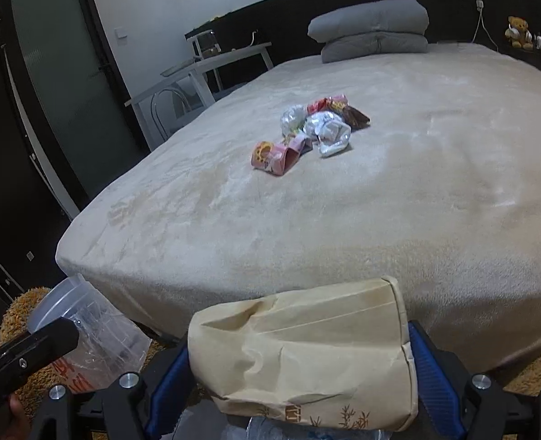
If I drew a straight line from point 282,334 to point 310,338, how long would it be, in millimeters? Roughly is fine.
10 mm
Point 133,241 is it farther from camera than point 509,337?
yep
camera to point 164,291 distance pls
(in millimeters) Roughly is fine.
324 mm
distance camera point 310,338
(in millimeters) Roughly is fine.
93 mm
What's the distance between point 509,337 and point 495,313, in millimeters? Roughly is fine.
45 mm
depth from camera for point 495,313
(in millimeters) Roughly is fine.
169 mm
Give me the range from the camera to point 282,334. (in millimeters) Roughly is fine.
95 mm
distance camera point 450,262
(in millimeters) Roughly is fine.
190 mm
